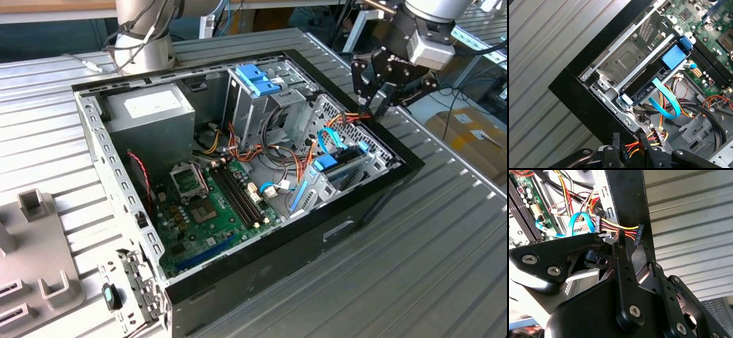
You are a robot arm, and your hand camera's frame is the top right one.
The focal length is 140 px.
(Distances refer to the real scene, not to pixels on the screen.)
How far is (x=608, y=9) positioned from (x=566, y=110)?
27.3 cm

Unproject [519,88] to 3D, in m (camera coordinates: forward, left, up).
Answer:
(0.354, 0.262, -0.007)

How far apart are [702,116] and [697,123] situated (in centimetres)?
1.6

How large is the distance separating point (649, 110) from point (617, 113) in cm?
11.1

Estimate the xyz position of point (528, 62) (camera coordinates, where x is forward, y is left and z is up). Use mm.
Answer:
(348, 236, 60)

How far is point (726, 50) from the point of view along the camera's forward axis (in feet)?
1.006

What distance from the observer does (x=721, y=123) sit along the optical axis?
0.870 ft

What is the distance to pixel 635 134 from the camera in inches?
6.92

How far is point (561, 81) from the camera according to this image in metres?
0.170

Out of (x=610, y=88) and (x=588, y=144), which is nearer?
(x=610, y=88)

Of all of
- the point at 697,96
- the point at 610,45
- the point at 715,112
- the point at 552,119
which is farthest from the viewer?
the point at 552,119

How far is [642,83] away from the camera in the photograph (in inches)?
7.33

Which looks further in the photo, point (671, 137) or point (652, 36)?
point (671, 137)

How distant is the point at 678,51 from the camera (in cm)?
17.8

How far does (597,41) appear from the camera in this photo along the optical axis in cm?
16.4

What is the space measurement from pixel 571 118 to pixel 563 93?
20.5 cm

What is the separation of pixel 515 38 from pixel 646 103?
0.359 meters

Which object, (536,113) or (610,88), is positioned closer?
(610,88)

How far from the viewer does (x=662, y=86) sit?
6.81 inches

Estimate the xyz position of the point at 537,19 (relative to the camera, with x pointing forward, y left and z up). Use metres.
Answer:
(0.339, 0.208, 0.166)

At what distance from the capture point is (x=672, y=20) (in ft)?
0.571

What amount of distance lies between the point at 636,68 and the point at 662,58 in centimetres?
3.6

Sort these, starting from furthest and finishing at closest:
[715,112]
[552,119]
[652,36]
[552,119] > [715,112] > [652,36]
